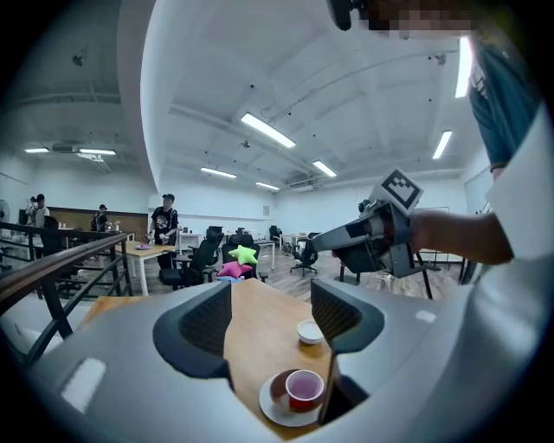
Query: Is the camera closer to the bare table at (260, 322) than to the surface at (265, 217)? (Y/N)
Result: Y
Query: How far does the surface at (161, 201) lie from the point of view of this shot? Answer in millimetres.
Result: 3979mm
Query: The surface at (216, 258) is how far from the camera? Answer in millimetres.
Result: 2704mm
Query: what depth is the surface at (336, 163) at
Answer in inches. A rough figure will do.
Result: 191in
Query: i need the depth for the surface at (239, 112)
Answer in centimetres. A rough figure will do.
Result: 244cm
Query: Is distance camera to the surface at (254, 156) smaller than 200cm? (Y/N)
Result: N
